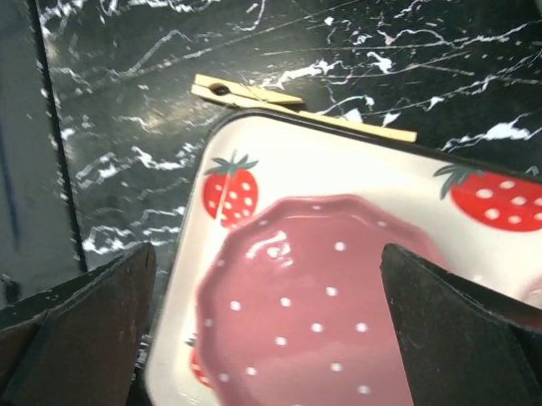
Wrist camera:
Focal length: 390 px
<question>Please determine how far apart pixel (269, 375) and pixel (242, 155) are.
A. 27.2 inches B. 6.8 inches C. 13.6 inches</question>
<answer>B. 6.8 inches</answer>
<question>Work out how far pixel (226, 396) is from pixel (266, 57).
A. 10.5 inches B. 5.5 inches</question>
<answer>A. 10.5 inches</answer>
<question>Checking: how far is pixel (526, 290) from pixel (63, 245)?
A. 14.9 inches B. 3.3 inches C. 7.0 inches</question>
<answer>A. 14.9 inches</answer>
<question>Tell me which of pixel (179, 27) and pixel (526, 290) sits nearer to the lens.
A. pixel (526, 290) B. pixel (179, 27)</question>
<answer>A. pixel (526, 290)</answer>
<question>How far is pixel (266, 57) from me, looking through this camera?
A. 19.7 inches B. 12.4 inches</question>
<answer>B. 12.4 inches</answer>
